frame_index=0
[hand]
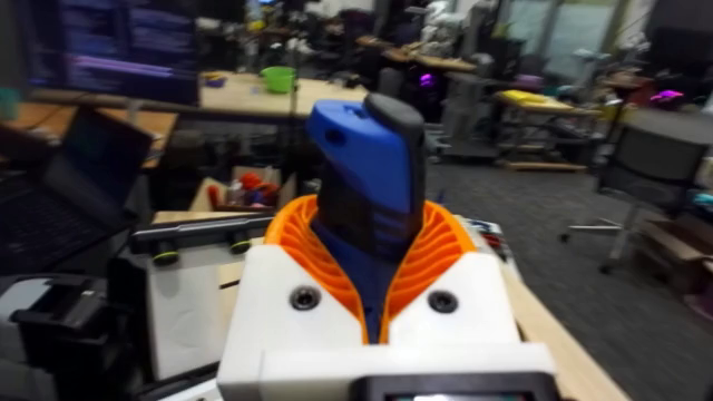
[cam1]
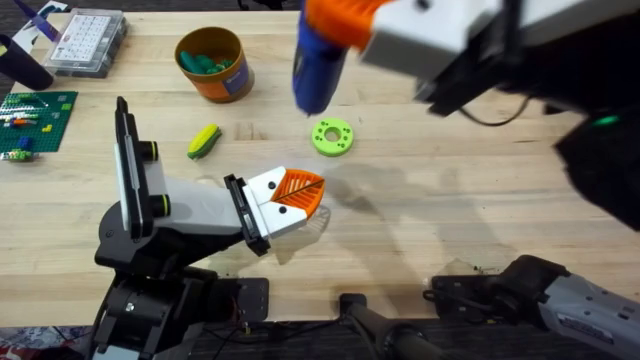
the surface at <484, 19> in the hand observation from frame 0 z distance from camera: 4.38 meters.
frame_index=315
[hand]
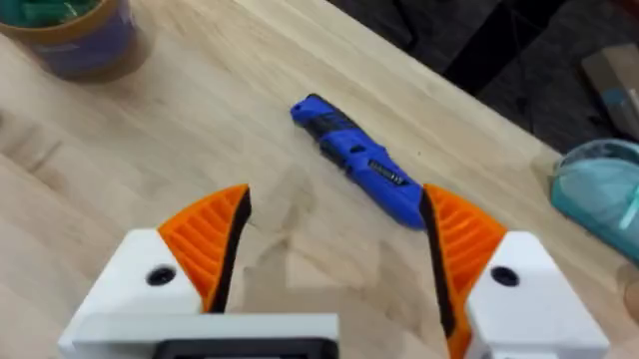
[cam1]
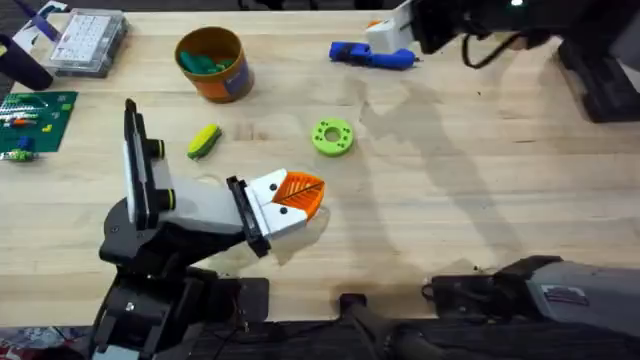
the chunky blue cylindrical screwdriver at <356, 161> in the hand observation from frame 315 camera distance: 0.43 meters.
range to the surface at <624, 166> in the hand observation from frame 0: 2.59 meters.
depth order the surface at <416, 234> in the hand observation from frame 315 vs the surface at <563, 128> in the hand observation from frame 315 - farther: The surface at <563, 128> in the hand observation from frame 315.
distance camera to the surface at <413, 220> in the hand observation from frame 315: 0.42 meters.
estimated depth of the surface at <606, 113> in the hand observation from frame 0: 4.27 meters.
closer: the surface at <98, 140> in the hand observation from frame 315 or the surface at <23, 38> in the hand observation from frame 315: The surface at <23, 38> in the hand observation from frame 315.
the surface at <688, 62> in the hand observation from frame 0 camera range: 3.89 meters.
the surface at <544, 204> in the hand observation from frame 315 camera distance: 0.51 meters.
